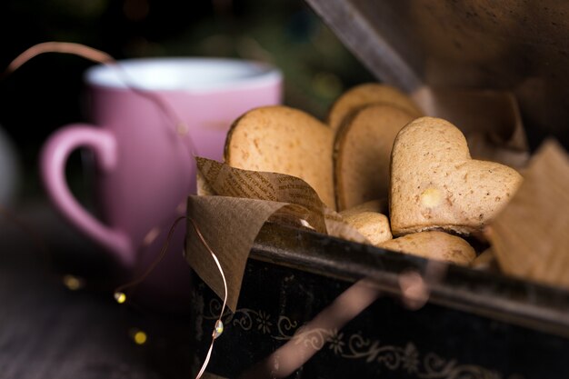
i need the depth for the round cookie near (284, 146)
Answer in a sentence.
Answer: Relative to the camera, the round cookie near (284, 146) sits at a depth of 43.7 cm.
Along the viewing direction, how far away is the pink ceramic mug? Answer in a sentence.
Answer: From the viewpoint of this photo, the pink ceramic mug is 49.3 cm away.
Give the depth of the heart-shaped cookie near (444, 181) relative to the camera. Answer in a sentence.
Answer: From the viewpoint of this photo, the heart-shaped cookie near (444, 181) is 38.5 cm away.
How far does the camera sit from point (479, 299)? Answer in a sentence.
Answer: The estimated depth of point (479, 299) from the camera is 32.8 cm.
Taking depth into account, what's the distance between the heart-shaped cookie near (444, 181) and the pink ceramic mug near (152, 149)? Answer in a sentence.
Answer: The segment joining the heart-shaped cookie near (444, 181) and the pink ceramic mug near (152, 149) has a length of 16.1 cm.
